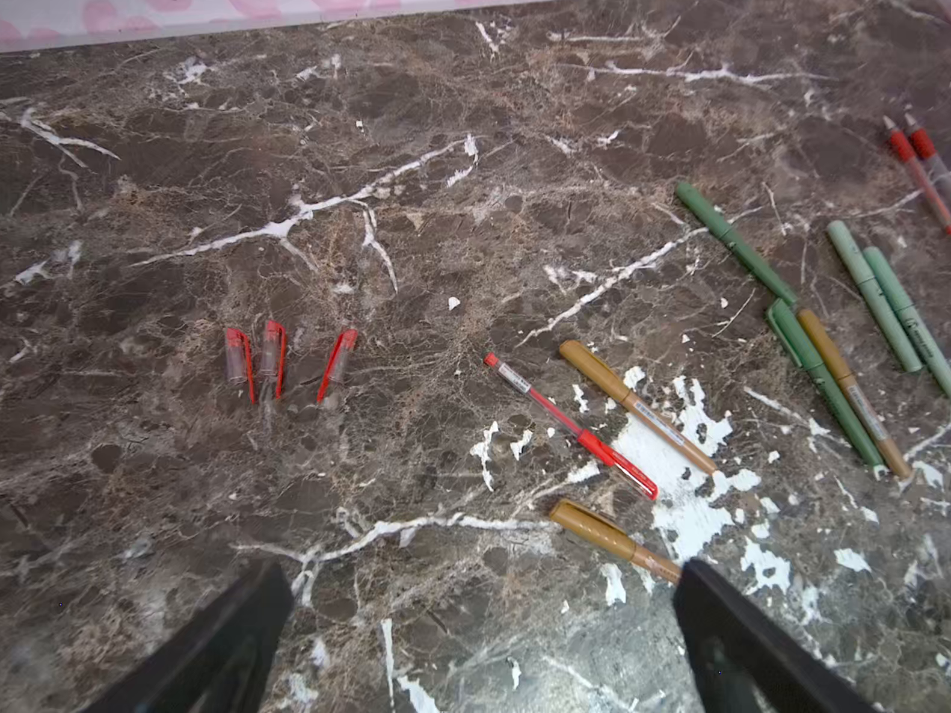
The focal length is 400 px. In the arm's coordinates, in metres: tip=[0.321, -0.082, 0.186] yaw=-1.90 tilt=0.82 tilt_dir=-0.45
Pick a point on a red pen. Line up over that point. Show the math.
Red pen: at (586, 438)
Going straight down, the gripper lands at: (437, 537)
Offset right in the picture ≈ 0.102 m
Offset up in the picture ≈ 0.059 m
Picture right, in the arm's axes = (cos(yaw), sin(yaw)) = (cos(-1.90), sin(-1.90)) = (-0.323, -0.946)
Picture up, in the arm's axes = (-sin(yaw), cos(yaw)) = (0.946, -0.323)
Move = offset right * picture right + offset up * picture up = 0.102 * (-0.323, -0.946) + 0.059 * (0.946, -0.323) = (0.023, -0.116) m
Goal = tip + move = (0.321, -0.082) + (0.023, -0.116) = (0.344, -0.198) m
Distance to move = sqrt(0.023^2 + (-0.116)^2) = 0.118 m
Lined up before moving (within 0.02 m)? 0.118 >= 0.02, so no
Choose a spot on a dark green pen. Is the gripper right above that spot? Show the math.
Dark green pen: at (779, 315)
Going straight down, the gripper lands at: (437, 537)
Offset right in the picture ≈ 0.278 m
Offset up in the picture ≈ 0.156 m
Picture right, in the arm's axes = (cos(yaw), sin(yaw)) = (cos(-1.90), sin(-1.90)) = (-0.323, -0.946)
Picture up, in the arm's axes = (-sin(yaw), cos(yaw)) = (0.946, -0.323)
Move = offset right * picture right + offset up * picture up = 0.278 * (-0.323, -0.946) + 0.156 * (0.946, -0.323) = (0.058, -0.313) m
Goal = tip + move = (0.321, -0.082) + (0.058, -0.313) = (0.379, -0.395) m
Distance to move = sqrt(0.058^2 + (-0.313)^2) = 0.318 m
Lined up (within 0.02 m)? 0.318 >= 0.02, so no
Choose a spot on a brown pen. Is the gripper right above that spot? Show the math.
Brown pen: at (571, 515)
Going straight down, the gripper lands at: (437, 537)
Offset right in the picture ≈ 0.087 m
Offset up in the picture ≈ 0.012 m
Picture right, in the arm's axes = (cos(yaw), sin(yaw)) = (cos(-1.90), sin(-1.90)) = (-0.323, -0.946)
Picture up, in the arm's axes = (-sin(yaw), cos(yaw)) = (0.946, -0.323)
Move = offset right * picture right + offset up * picture up = 0.087 * (-0.323, -0.946) + 0.012 * (0.946, -0.323) = (-0.017, -0.086) m
Goal = tip + move = (0.321, -0.082) + (-0.017, -0.086) = (0.304, -0.168) m
Distance to move = sqrt((-0.017)^2 + (-0.086)^2) = 0.088 m
Lined up (within 0.02 m)? 0.088 >= 0.02, so no
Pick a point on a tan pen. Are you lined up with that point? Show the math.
Tan pen: at (831, 355)
Going straight down, the gripper lands at: (437, 537)
Offset right in the picture ≈ 0.316 m
Offset up in the picture ≈ 0.125 m
Picture right, in the arm's axes = (cos(yaw), sin(yaw)) = (cos(-1.90), sin(-1.90)) = (-0.323, -0.946)
Picture up, in the arm's axes = (-sin(yaw), cos(yaw)) = (0.946, -0.323)
Move = offset right * picture right + offset up * picture up = 0.316 * (-0.323, -0.946) + 0.125 * (0.946, -0.323) = (0.016, -0.339) m
Goal = tip + move = (0.321, -0.082) + (0.016, -0.339) = (0.337, -0.421) m
Distance to move = sqrt(0.016^2 + (-0.339)^2) = 0.339 m
Lined up (within 0.02 m)? 0.339 >= 0.02, so no
